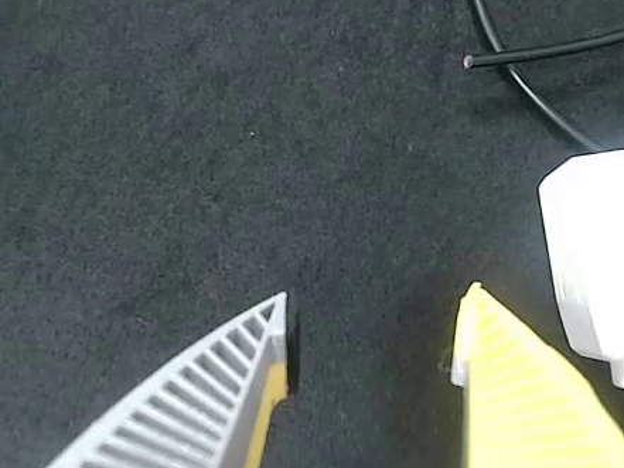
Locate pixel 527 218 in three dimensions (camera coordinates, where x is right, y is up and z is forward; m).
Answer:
(0.059, 0.004, 0.176)

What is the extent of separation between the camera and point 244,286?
17.6 centimetres

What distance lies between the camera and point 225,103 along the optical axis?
7.26 inches

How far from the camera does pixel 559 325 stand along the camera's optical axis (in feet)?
0.56

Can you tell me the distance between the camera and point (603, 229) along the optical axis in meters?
0.15

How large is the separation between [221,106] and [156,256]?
0.05m

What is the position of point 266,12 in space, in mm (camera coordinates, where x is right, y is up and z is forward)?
(-13, 65, 188)

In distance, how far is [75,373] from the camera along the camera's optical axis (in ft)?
0.57

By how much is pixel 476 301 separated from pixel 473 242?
0.175ft

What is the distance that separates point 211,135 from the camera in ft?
0.60

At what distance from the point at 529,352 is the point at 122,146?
12.7cm

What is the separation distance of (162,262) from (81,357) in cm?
3.3

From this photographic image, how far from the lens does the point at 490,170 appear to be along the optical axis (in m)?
0.18

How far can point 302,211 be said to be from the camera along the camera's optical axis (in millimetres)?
179
